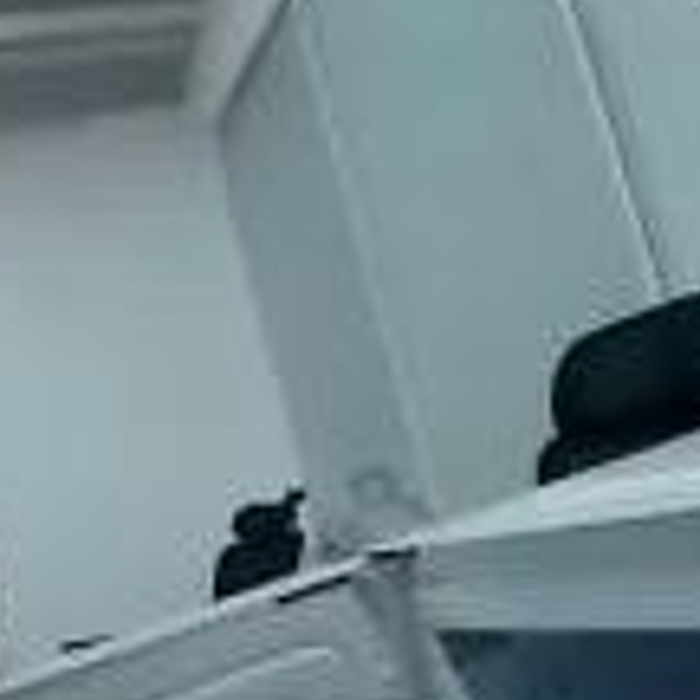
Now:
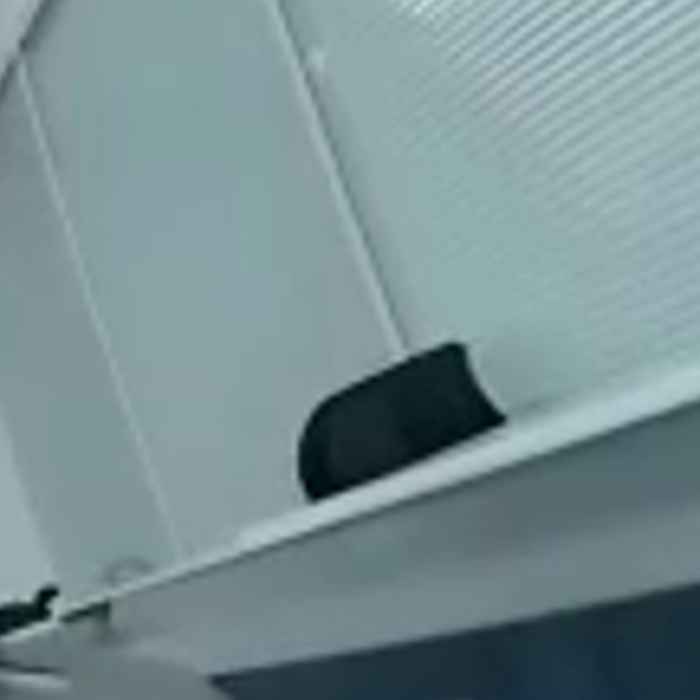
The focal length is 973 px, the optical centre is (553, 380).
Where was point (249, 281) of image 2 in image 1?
[511, 215]
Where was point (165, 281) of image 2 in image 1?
[428, 210]
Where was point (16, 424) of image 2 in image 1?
[276, 335]
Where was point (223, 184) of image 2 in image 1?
[491, 119]
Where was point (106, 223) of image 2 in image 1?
[374, 150]
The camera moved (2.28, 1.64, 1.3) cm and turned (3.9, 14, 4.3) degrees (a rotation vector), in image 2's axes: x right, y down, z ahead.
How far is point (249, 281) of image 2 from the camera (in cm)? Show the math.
In image 1: (511, 215)
Lens distortion: too large to triangulate
Depth: about 182.1 cm
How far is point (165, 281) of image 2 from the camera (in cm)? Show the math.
In image 1: (428, 210)
Lens distortion: too large to triangulate
Depth: about 204.4 cm
